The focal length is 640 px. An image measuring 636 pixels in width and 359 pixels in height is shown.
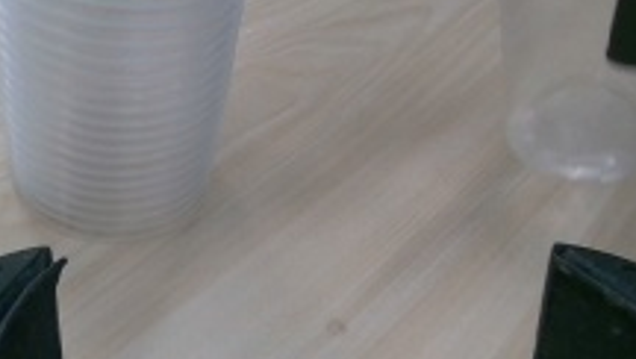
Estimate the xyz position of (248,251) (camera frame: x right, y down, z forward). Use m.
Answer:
(-0.024, 0.025, 0.217)

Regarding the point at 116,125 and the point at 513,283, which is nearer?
the point at 116,125

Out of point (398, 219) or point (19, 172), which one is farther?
point (398, 219)

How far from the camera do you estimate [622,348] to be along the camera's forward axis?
0.08m

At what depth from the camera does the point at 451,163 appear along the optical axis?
0.919ft

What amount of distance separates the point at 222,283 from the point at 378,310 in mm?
53

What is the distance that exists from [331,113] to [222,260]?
9.7cm

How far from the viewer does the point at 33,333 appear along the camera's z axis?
80 mm

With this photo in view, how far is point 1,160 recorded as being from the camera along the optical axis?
215 millimetres

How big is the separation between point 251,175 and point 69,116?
3.38 inches

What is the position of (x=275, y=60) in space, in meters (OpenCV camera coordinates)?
(-0.021, -0.054, 0.300)

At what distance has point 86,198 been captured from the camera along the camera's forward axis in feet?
0.63

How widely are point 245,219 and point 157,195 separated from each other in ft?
0.13

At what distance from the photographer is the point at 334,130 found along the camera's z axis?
0.27m

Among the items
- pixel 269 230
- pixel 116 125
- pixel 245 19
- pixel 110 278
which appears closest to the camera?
pixel 116 125

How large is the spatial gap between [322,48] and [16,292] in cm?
25.2

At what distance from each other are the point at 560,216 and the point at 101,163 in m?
0.19

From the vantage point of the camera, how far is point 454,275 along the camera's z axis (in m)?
0.23

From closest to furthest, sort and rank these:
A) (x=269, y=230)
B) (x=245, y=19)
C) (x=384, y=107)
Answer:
(x=269, y=230) → (x=384, y=107) → (x=245, y=19)

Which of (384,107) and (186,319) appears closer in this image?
(186,319)

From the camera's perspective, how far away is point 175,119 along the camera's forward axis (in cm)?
18.0

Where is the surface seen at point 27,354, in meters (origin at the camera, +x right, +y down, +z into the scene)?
(-0.038, 0.023, 0.078)

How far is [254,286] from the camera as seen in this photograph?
0.21 metres
